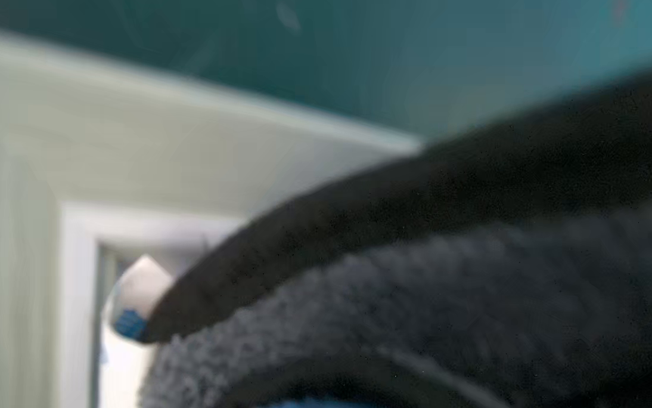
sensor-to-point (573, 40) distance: 11.3 cm
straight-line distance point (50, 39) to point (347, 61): 5.3 cm
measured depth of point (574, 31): 11.2 cm
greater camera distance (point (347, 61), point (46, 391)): point (347, 61)
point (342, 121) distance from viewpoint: 8.8 cm
